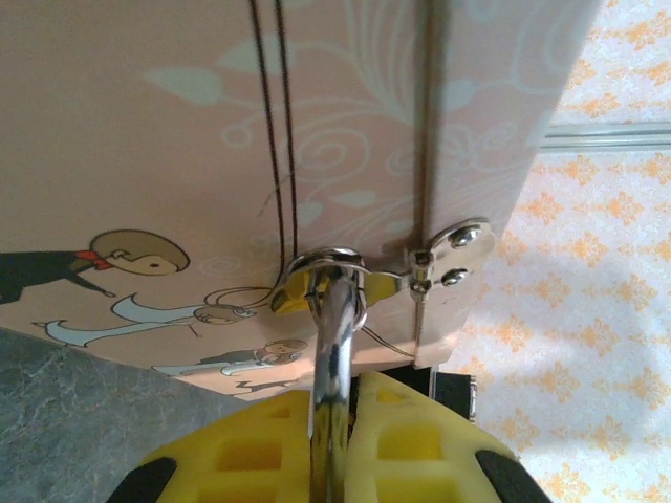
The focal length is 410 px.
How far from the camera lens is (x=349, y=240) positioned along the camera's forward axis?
0.07 metres

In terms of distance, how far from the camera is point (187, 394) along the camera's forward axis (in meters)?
0.22

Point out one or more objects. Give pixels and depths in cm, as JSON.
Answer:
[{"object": "hasp", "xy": [446, 252], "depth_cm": 7.8}]

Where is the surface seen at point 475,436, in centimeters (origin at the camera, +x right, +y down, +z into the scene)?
(2.4, 3.0, 6.7)

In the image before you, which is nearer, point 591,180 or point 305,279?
point 305,279

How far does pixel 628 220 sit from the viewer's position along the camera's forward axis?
2.200 ft

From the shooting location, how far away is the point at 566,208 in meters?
0.69

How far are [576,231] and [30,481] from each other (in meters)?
0.75

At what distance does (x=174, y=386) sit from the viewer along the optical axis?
208 millimetres

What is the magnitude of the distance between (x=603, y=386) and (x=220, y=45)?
73.5cm

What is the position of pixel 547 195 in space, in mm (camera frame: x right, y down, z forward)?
(374, -98, 706)

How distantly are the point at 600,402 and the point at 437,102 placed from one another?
28.05 inches

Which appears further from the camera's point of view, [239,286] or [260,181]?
[239,286]

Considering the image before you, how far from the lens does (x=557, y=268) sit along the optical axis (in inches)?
26.32

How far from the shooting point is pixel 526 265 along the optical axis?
67.9 centimetres

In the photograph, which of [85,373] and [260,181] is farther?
[85,373]

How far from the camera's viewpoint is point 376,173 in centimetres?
6.2

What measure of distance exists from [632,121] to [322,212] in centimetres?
81.8
